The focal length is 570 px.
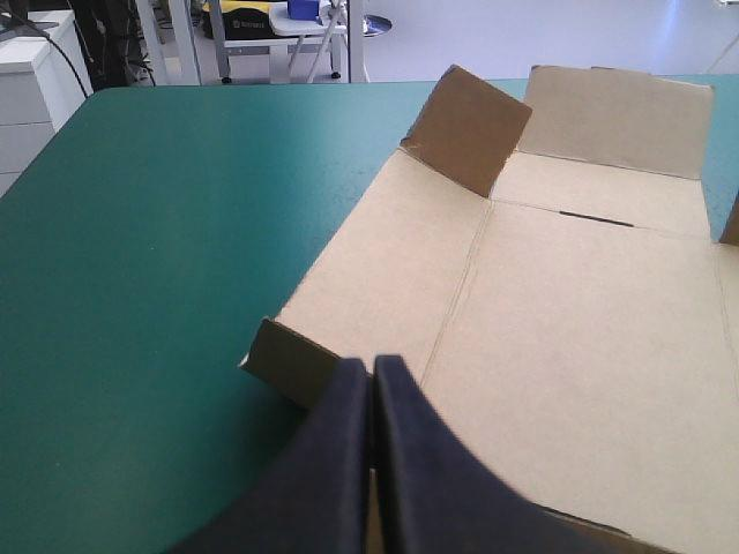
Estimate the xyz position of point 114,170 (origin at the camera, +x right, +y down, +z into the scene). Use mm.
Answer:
(-243, -76, 559)

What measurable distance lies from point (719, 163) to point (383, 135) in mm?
334

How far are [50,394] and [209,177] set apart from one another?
0.853 feet

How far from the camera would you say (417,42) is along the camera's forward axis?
3.18m

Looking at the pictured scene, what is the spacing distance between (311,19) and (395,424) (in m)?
2.61

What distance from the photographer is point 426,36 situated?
325.4 centimetres

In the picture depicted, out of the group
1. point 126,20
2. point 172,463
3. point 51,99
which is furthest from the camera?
point 126,20

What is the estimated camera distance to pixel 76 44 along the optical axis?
1815 millimetres

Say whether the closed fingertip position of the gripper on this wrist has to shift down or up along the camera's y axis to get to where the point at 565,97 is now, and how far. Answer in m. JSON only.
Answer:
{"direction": "up", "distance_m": 0.160}

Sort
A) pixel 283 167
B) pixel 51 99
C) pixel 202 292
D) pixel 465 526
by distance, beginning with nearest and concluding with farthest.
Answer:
1. pixel 465 526
2. pixel 202 292
3. pixel 283 167
4. pixel 51 99

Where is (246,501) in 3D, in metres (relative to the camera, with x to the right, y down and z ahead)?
(-0.014, 0.031, 0.070)

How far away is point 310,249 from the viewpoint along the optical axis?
1.507 ft

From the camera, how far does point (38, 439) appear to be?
0.32 m

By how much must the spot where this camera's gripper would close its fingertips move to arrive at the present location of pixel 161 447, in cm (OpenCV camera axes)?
(-11.4, 7.8, 19.7)

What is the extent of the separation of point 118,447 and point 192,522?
65 millimetres

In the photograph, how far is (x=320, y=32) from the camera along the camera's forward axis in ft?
7.81

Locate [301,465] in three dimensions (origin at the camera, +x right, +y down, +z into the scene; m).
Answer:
(-0.009, 0.029, 0.077)

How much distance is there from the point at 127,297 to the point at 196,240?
0.251 feet

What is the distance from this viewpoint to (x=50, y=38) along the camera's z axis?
1.61 m

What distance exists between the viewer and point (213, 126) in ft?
2.09

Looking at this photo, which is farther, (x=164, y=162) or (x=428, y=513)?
(x=164, y=162)

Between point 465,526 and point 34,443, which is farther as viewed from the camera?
point 34,443

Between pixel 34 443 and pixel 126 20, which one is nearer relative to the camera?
pixel 34 443

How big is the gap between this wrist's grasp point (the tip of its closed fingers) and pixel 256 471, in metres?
0.21

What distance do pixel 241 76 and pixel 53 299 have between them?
257.0cm

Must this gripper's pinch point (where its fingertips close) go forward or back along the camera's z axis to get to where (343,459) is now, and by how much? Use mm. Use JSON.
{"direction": "back", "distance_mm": 41}

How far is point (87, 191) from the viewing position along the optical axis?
52.8cm
